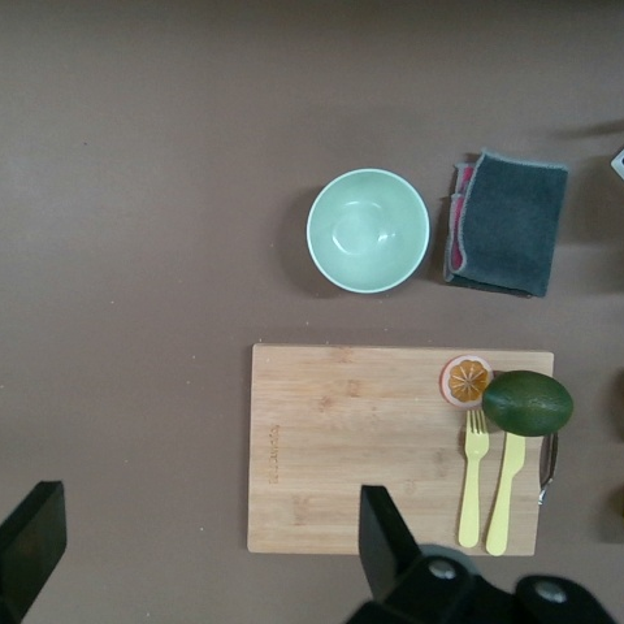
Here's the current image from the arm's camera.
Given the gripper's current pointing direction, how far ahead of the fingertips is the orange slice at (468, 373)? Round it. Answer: 0.37 meters.
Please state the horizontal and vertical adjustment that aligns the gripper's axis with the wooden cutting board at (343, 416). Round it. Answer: 0.12 meters to the right / 0.10 meters down.
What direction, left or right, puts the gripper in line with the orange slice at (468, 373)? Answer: Right.
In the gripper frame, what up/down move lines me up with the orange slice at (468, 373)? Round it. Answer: 0.05 meters down.
